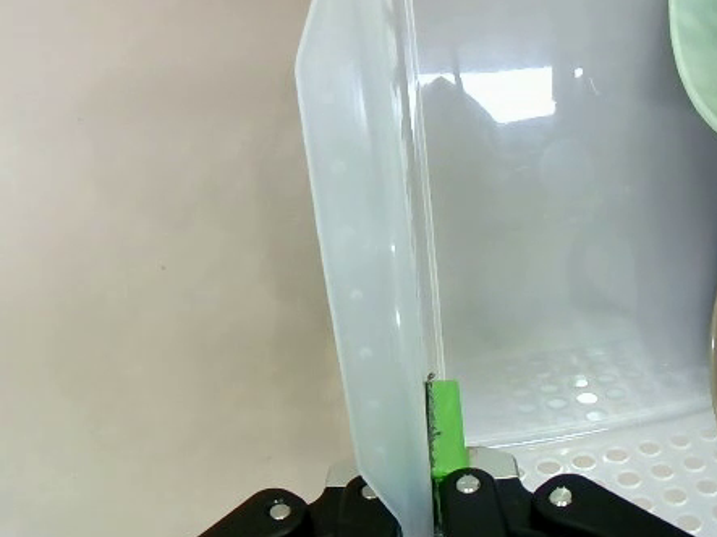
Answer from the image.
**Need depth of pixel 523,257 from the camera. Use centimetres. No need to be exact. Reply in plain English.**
Along the camera's viewing axis, pixel 523,257 is 18cm out.

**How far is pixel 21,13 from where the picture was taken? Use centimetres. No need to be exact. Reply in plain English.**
The distance between the lens and pixel 21,13 is 14cm.

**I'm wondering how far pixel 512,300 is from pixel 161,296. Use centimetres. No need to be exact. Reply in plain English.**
The distance of pixel 161,296 from pixel 512,300 is about 11cm.

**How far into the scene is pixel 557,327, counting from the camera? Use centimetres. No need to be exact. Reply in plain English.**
Pixel 557,327 is at a depth of 19cm.

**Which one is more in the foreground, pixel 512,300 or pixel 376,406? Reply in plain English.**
Checking pixel 512,300 against pixel 376,406, the one with less depth is pixel 376,406.

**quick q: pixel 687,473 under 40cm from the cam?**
yes

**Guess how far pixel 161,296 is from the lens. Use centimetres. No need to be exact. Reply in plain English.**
The distance between the lens and pixel 161,296 is 18cm.

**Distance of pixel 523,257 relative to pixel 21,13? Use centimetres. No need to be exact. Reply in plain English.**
Measured point to point, pixel 21,13 and pixel 523,257 are 17cm apart.

